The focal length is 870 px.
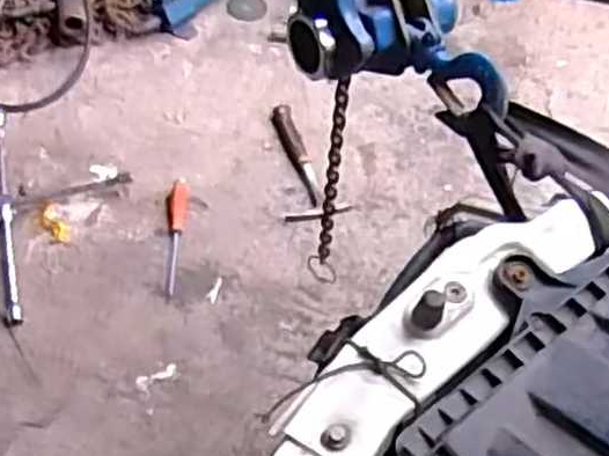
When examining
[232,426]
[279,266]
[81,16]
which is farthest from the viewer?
[81,16]

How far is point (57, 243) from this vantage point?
1684mm

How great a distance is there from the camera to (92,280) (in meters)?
1.64

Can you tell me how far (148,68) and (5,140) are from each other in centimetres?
36.1

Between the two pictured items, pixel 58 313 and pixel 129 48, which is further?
pixel 129 48

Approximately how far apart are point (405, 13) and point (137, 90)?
1.18 metres

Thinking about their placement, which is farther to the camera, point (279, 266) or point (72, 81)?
point (72, 81)

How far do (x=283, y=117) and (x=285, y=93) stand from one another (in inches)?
3.37

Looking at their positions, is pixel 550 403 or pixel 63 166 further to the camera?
pixel 63 166

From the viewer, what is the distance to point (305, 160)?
6.042 feet

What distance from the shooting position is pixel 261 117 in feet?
6.31

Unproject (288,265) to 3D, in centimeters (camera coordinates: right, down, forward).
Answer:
(-3.0, 7.3, 168.5)

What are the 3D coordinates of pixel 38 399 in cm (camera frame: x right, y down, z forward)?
(-46.1, 29.8, 149.4)

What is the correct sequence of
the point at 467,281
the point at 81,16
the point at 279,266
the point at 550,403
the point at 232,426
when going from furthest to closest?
the point at 81,16
the point at 279,266
the point at 232,426
the point at 467,281
the point at 550,403

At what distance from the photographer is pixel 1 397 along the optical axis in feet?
4.89

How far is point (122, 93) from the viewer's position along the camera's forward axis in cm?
194.3

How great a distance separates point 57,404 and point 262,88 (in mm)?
838

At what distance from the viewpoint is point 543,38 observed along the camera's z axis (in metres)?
2.15

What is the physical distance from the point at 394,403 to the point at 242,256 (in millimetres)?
1093

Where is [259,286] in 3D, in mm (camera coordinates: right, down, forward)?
(-85, 112, 1659)

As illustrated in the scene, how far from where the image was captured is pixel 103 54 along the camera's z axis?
199.9 centimetres

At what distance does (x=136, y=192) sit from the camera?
1749 millimetres

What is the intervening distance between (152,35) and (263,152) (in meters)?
0.42
